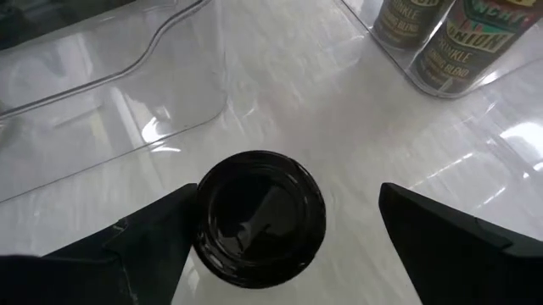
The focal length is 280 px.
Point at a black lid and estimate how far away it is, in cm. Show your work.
Position in the image: (259, 198)
Endpoints: (257, 287), (264, 151)
Apparent span = √((264 − 257)² + (287 − 151)²) = 136 px
Real span ≈ 4.7 cm
Distance from the camera = focal length × real span / apparent span = 280 × 4.7 / 136 = 9.7 cm
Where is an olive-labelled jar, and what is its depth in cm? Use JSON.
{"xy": [485, 24], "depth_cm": 16.8}
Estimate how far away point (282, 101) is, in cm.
23.2
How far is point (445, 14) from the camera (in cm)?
21.2
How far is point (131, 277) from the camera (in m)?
0.062
